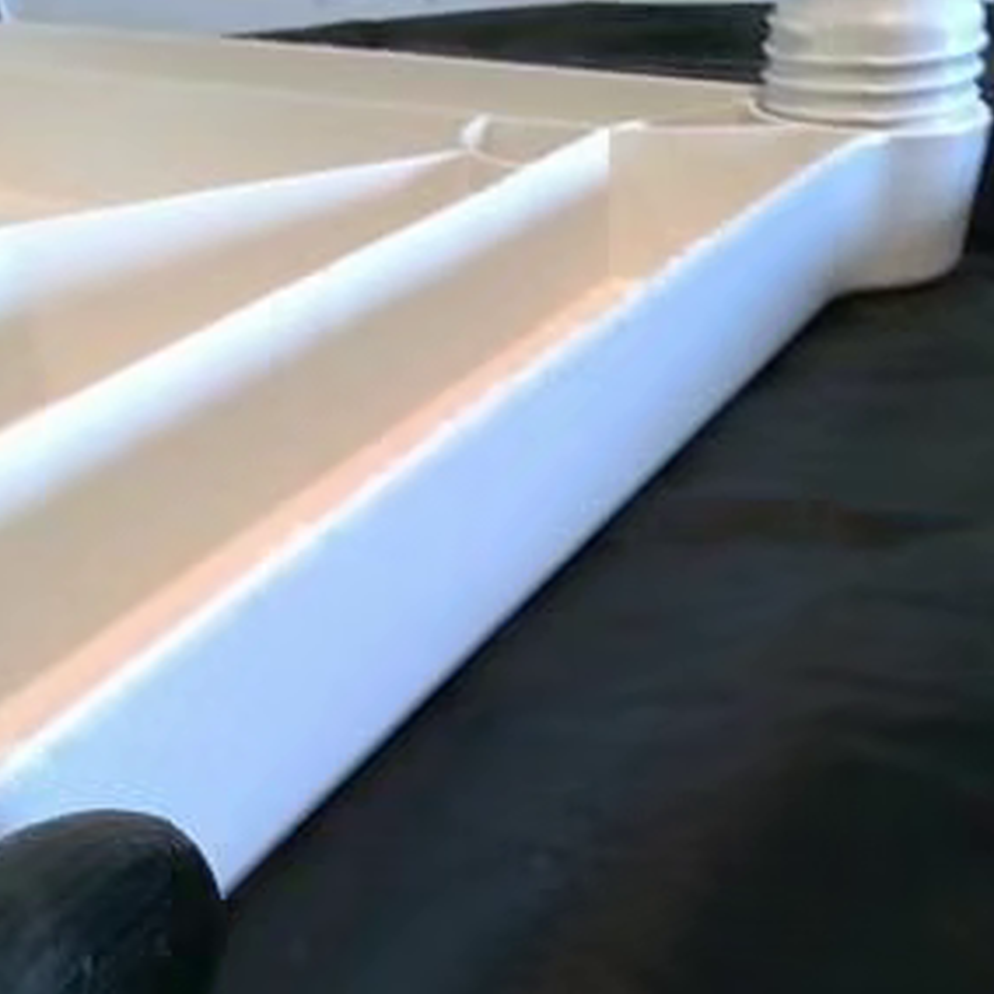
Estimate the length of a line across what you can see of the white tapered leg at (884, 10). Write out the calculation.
Physical size ≈ 4.0 cm
Opposite edges: (778, 10), (981, 10)
Apparent size = 981 − 778 = 203 px
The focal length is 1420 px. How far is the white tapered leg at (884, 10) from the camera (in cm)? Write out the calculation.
Distance = focal length × physical size / apparent size = 1420 × 4.0 / 203 = 28.0 cm
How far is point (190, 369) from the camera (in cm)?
17.8
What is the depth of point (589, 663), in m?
0.202
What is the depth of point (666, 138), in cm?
27.5
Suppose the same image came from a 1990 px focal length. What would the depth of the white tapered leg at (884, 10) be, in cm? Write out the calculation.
Distance = focal length × physical size / apparent size = 1990 × 4.0 / 203 = 39.2 cm
